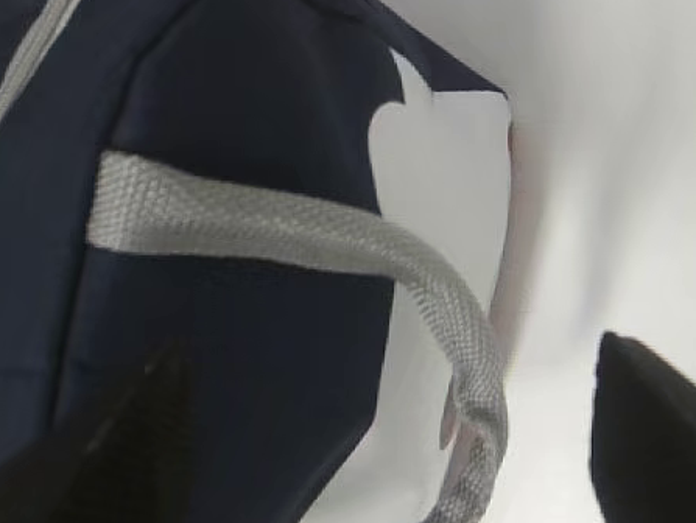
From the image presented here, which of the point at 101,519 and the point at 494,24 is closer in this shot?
the point at 101,519

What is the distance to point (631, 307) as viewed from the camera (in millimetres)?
310

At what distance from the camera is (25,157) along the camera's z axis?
5.00 inches

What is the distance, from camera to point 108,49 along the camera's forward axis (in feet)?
0.417

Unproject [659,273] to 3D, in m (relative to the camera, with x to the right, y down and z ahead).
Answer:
(0.127, 0.005, 0.304)

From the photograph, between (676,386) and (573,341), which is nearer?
(676,386)

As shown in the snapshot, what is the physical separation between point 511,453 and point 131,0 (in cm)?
26.5

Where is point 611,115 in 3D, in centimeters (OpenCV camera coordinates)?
(10.9, -6.0, 30.9)

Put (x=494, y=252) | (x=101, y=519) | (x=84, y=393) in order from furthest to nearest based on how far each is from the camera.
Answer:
(x=494, y=252) → (x=84, y=393) → (x=101, y=519)

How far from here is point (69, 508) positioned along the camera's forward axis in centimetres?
8.2

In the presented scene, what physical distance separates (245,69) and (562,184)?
0.692 feet

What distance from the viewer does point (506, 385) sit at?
0.335 meters

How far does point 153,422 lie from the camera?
4.13 inches

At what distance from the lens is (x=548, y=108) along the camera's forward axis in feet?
1.052

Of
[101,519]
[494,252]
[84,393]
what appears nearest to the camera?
[101,519]

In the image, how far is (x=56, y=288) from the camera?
123 millimetres

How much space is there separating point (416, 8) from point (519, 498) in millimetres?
224

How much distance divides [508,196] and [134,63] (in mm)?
224

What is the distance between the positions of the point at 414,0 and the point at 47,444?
29.9 centimetres

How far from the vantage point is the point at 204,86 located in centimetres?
13.3

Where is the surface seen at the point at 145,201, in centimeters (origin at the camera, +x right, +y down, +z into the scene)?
(-3.2, -1.0, 12.4)
